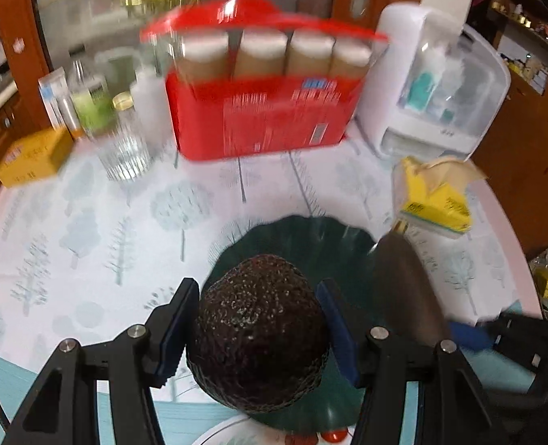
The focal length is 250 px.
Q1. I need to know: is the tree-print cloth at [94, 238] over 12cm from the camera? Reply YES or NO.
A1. YES.

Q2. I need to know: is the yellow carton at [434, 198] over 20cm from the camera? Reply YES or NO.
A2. YES.

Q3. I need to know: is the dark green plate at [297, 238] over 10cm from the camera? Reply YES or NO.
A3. YES.

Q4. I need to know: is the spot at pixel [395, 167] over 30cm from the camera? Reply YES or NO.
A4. YES.

